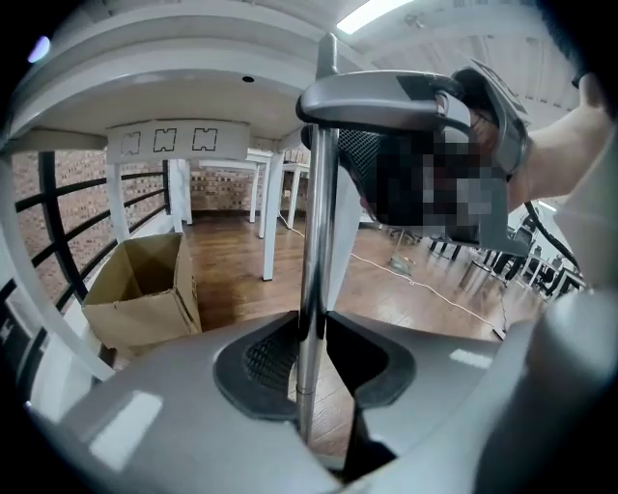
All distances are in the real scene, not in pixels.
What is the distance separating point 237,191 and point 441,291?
245.1 centimetres

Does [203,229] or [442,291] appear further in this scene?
[203,229]

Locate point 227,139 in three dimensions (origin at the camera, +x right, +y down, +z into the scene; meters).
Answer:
(-0.258, -0.326, 0.357)

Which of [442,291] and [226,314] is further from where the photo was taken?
[442,291]

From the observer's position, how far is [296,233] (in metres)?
1.62

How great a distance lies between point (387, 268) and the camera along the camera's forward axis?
121.3 cm

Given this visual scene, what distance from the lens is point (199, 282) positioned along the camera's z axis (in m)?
0.68

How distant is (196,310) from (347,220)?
0.67 m

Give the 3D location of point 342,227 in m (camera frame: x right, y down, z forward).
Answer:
(0.054, -0.030, 0.246)

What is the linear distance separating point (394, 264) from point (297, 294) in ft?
3.40

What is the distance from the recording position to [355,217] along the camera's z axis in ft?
0.83

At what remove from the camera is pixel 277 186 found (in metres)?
0.63

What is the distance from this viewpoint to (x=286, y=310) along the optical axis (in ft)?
2.15

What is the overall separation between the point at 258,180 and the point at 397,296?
1.97 meters

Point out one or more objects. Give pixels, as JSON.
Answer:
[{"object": "broom pole", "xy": [319, 194]}]

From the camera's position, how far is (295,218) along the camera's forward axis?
210.3cm

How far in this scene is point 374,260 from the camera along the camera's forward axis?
1334 millimetres

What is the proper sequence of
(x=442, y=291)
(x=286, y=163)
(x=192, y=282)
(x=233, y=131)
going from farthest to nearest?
1. (x=286, y=163)
2. (x=442, y=291)
3. (x=192, y=282)
4. (x=233, y=131)
